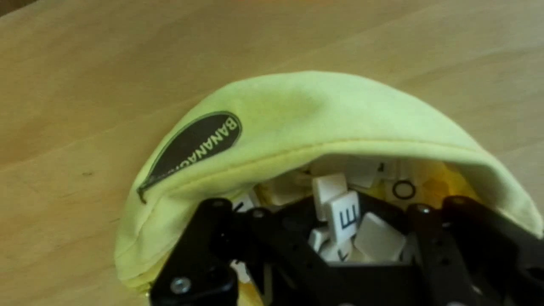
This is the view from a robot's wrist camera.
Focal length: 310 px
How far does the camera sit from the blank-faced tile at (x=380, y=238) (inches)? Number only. 3.9
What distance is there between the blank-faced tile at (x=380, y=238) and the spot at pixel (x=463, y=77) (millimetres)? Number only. 107
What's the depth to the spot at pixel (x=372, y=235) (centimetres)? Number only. 10.5
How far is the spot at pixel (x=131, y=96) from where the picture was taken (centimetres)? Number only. 15.4
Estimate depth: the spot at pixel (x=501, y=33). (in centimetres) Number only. 14.9
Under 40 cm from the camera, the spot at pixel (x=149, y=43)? Yes
